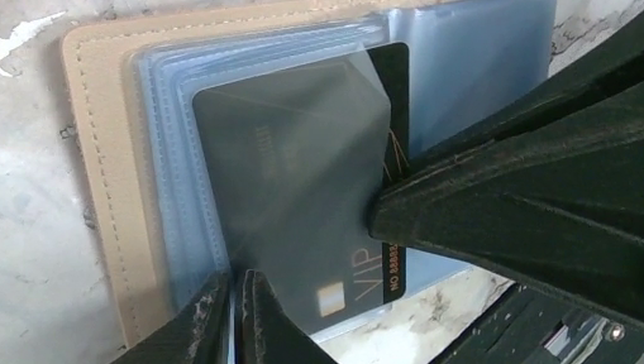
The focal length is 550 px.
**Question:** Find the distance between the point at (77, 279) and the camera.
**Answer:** 13.0 centimeters

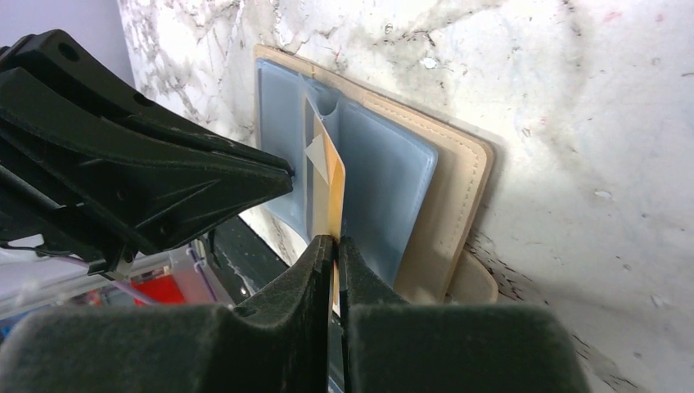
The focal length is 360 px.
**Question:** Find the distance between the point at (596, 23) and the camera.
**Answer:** 8.1 centimeters

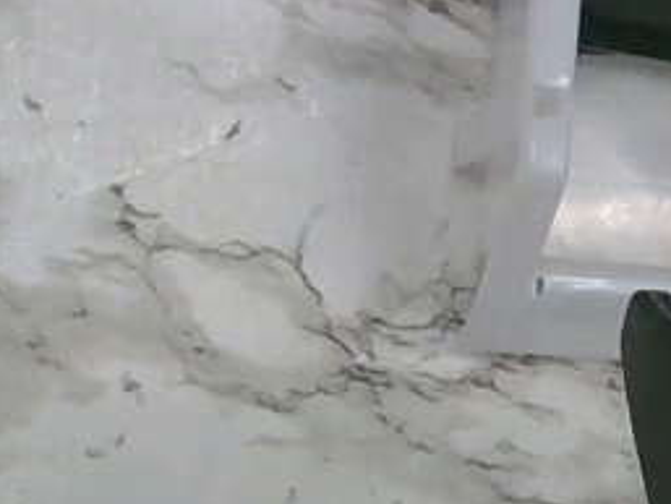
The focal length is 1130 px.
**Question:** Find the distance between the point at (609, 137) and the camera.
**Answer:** 32.5 centimeters

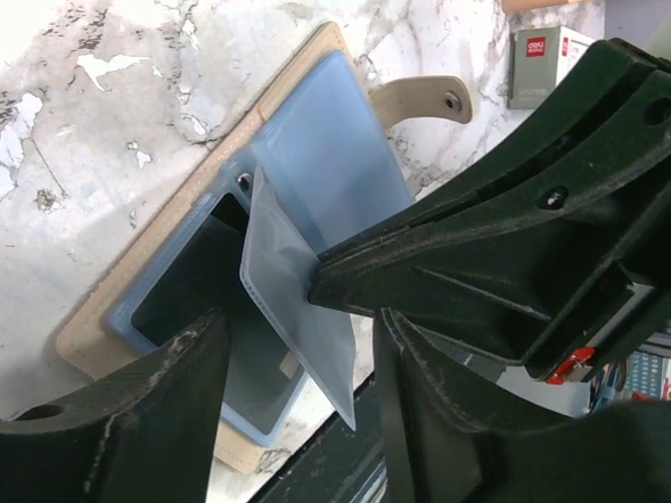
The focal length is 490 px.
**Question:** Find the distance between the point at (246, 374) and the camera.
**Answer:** 19.0 centimeters

